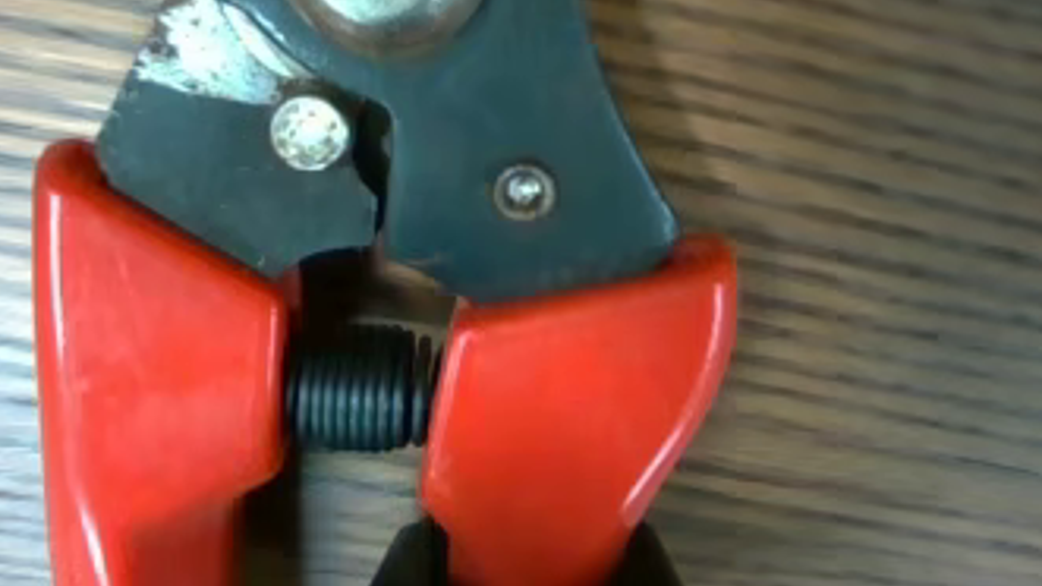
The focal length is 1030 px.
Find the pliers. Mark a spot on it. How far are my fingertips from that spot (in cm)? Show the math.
Where the fingertips would meet: pixel (525, 573), depth ≈ 9.5 cm
Pliers: pixel (363, 118), depth ≈ 7.4 cm
Forward = object depth − fingertip depth = 7.4 − 9.5 = -2.1 cm
Right of the fingertips ≈ -1.1 cm
Down from the fingertips ≈ -4.0 cm
Distance = √(forward² + right² + down²) = √((-2.1)² + (-1.1)² + (-4.0)²) = 4.6 cm
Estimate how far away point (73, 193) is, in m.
0.07
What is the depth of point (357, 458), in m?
0.10
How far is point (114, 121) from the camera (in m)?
0.07
